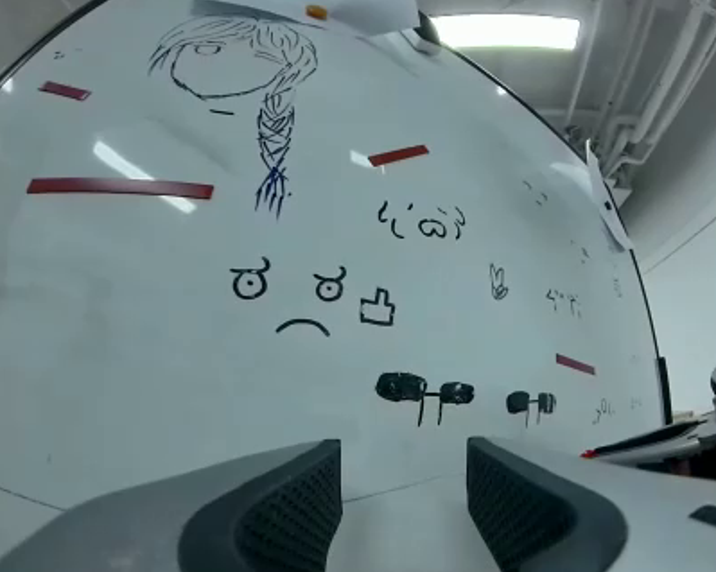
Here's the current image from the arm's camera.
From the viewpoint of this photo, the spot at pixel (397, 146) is 9.5 in away.
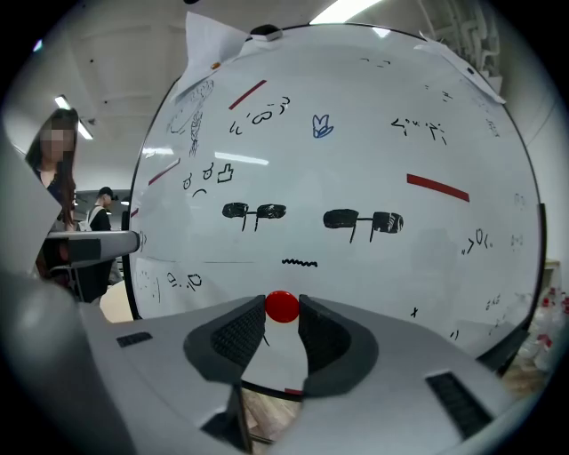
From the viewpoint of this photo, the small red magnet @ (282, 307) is 4.0 in away.
